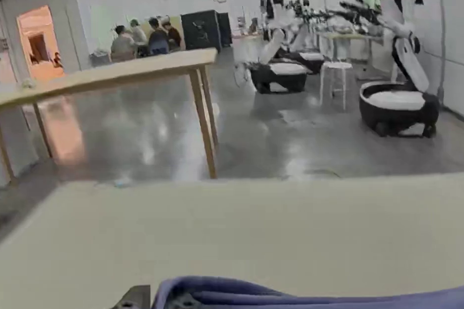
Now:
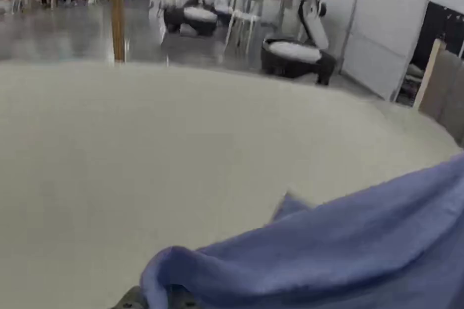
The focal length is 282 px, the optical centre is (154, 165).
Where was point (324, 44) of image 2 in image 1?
[425, 85]
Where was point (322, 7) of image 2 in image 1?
[416, 42]
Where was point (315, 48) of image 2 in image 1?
[417, 92]
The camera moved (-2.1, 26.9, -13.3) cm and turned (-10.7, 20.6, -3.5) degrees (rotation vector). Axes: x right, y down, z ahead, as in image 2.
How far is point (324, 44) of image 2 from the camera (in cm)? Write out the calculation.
Same point in image 1: (425, 85)
Lens distortion: too large to triangulate
Estimated depth ≈ 218.1 cm
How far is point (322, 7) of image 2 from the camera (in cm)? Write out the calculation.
Same point in image 1: (416, 42)
Lens distortion: too large to triangulate
Estimated depth ≈ 202.7 cm
